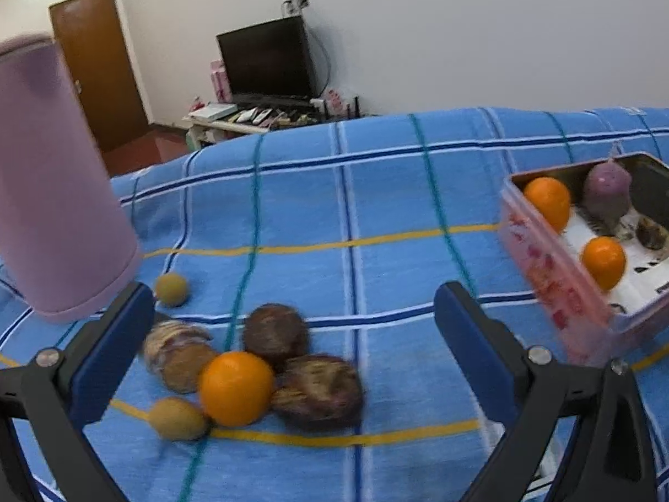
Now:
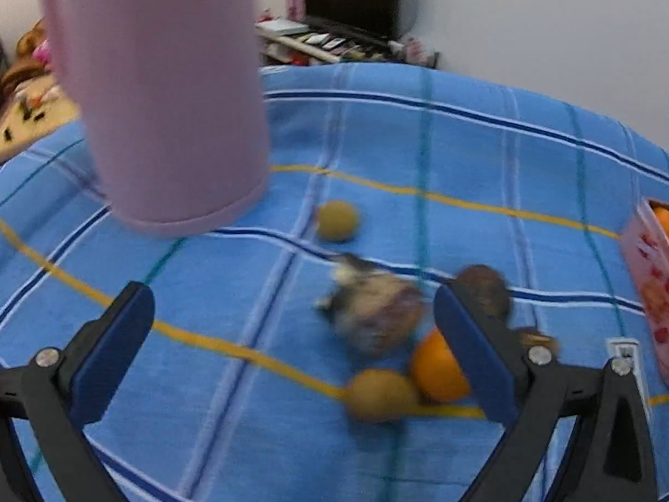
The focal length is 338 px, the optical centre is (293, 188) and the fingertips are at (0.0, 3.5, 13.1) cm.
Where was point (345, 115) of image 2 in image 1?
[190, 198]
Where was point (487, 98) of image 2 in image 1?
[316, 142]
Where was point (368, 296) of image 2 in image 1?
[154, 341]
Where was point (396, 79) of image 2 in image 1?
[230, 153]
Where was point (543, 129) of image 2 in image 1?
[375, 151]
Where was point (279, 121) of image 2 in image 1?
[148, 216]
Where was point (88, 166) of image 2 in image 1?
[16, 278]
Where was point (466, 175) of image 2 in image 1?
[301, 221]
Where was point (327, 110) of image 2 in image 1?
[179, 198]
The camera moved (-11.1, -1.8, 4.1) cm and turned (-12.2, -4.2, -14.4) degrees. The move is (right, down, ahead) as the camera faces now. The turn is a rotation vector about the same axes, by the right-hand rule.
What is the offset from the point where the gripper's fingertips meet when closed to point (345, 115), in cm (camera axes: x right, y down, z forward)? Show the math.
Same point in image 1: (190, 198)
Lens distortion: small
With the camera's turn undone = (190, 198) rotated by (12.2, 4.2, 14.4) degrees = (224, 103)
Shift in x = 224 - 345 = -121 px
Pixels from centre = 224 - 293 = -69 px
Depth = (focal length · move right - pixels from centre · move ahead) / shift = (338 · (-11.1) - (-69) · 4.1) / (-121) = (-3751.8 - (-282.9)) / (-121) = -3468.9 / (-121) = 28.7 cm
Right of the camera ≈ 4.6 cm
Down from the camera ≈ -6.4 cm
From the fingertips = (right, down, depth) - fingertips = (4.6, -6.4, 28.7) - (0.0, 3.5, 13.1) = (4.6, -9.9, 15.6) cm
If I closed now, would that point be between the fingertips? no
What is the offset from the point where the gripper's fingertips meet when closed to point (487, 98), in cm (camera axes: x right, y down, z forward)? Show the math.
Same point in image 1: (316, 142)
Lens distortion: too large to triangulate
Estimated depth ≈ 25.7 cm
Right of the camera ≈ 17.4 cm
Down from the camera ≈ -8.0 cm
From the fingertips = (right, down, depth) - fingertips = (17.4, -8.0, 25.7) - (0.0, 3.5, 13.1) = (17.4, -11.5, 12.6) cm
If I closed now, would that point be between the fingertips? no
